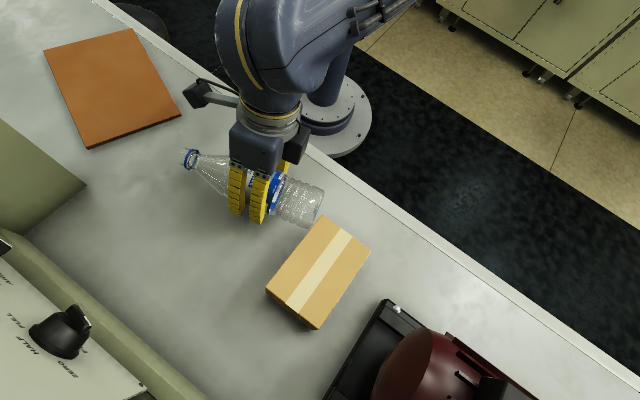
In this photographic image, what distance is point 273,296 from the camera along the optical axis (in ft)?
1.35

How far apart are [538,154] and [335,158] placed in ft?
3.73

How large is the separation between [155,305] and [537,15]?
217.7 cm

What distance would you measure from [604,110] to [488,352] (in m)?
2.24

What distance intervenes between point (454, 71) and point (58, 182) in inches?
78.23

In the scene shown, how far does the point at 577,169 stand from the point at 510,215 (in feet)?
1.86

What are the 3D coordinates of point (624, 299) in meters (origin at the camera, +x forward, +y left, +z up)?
(1.430, -1.391, -0.455)

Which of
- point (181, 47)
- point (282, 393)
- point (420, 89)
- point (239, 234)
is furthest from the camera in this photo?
point (420, 89)

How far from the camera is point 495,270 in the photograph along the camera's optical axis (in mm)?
1389

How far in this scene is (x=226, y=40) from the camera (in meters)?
0.25

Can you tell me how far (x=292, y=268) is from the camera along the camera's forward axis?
0.41 meters

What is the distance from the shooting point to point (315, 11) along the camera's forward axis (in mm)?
247

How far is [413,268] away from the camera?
1.618 feet

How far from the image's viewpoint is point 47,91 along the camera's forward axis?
0.52 m

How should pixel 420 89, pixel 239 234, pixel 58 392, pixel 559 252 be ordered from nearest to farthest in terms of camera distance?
pixel 58 392 → pixel 239 234 → pixel 559 252 → pixel 420 89

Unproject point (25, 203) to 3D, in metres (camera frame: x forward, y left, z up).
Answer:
(0.399, 0.376, -0.004)

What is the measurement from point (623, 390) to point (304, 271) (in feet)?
1.69

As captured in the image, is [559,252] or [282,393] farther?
[559,252]

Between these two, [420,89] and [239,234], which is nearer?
[239,234]

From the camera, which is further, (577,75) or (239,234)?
(577,75)

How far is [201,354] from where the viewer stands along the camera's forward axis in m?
0.40

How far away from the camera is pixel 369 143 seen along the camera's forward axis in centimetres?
155.6

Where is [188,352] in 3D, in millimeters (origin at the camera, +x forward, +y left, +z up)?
(402, 169, -196)
